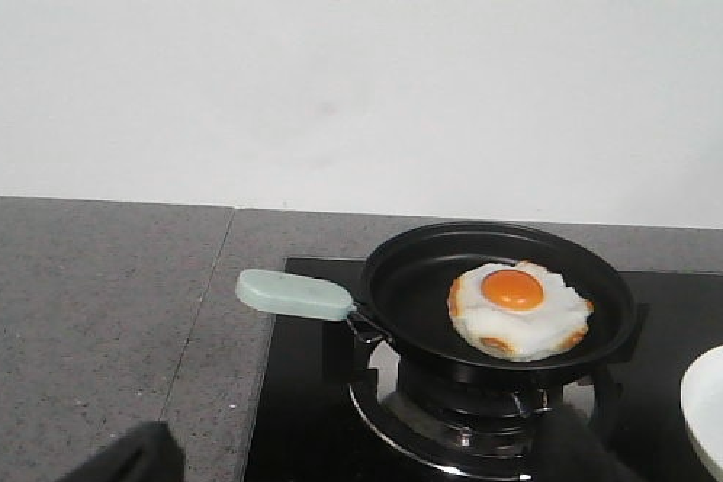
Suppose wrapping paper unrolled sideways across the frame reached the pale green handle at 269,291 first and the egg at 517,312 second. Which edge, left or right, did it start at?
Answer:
left
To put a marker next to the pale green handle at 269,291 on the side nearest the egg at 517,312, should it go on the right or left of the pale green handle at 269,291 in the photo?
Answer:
right
